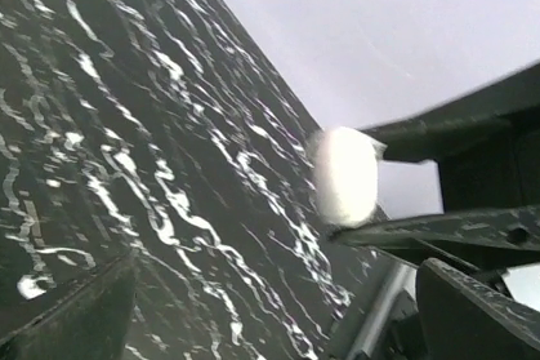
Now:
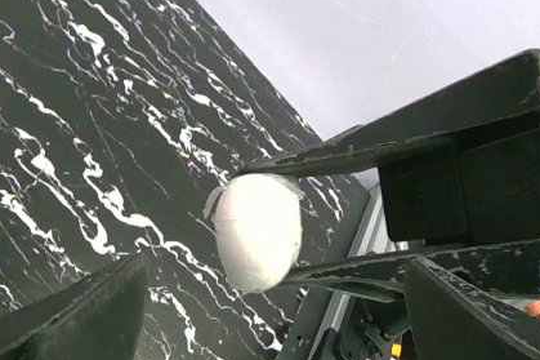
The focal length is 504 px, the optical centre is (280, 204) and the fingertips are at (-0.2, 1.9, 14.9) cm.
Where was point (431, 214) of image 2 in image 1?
[486, 196]
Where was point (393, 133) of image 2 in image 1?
[460, 113]
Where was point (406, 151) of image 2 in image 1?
[468, 136]
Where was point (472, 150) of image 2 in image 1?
[526, 135]
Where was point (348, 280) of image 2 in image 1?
[416, 236]
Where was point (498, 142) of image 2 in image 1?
out of view
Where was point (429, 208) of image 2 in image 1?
[485, 191]
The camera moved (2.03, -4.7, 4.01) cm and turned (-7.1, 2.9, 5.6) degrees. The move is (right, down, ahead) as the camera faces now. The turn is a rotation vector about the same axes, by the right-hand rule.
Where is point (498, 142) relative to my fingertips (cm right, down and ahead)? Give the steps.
In image 1: out of view, so can't triangulate
Depth: about 19.3 cm
Right of the camera = (x - centre x) * depth / focal length = (498 - 280) * 19.3 / 504 = 8.3 cm
Down from the camera = (y - centre y) * depth / focal length = (142 - 204) * 19.3 / 504 = -2.4 cm
Offset = (right, down, depth) - fingertips = (8.3, -2.4, 19.3) - (-0.2, 1.9, 14.9) = (8.5, -4.3, 4.4) cm
Is that point where the fingertips would close? no
